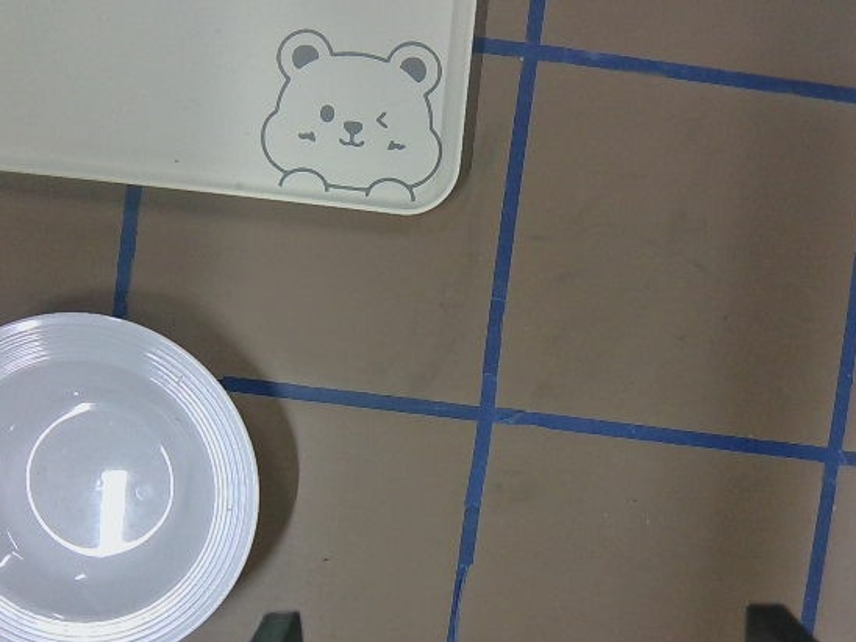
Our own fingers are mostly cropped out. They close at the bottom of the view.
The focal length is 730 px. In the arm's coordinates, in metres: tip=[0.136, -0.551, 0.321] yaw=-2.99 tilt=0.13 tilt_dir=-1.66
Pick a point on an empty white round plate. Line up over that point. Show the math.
Empty white round plate: at (100, 486)
Where the gripper would land: (471, 455)
Error right in the picture ≈ -0.244 m
Error up in the picture ≈ -0.013 m
Picture right, in the arm's axes = (cos(yaw), sin(yaw)) = (cos(-2.99), sin(-2.99)) = (-0.989, -0.151)
Picture up, in the arm's axes = (-sin(yaw), cos(yaw)) = (0.151, -0.989)
Move = error right × picture right + error up × picture up = -0.244 × (-0.989, -0.151) + (-0.013) × (0.151, -0.989) = (0.239, 0.050) m
New position = tip + move = (0.136, -0.551) + (0.239, 0.050) = (0.375, -0.501) m
Distance to move = √(0.239² + 0.050²) = 0.244 m
Lined up before the move (within 0.02 m)? 0.244 ≥ 0.02, so no
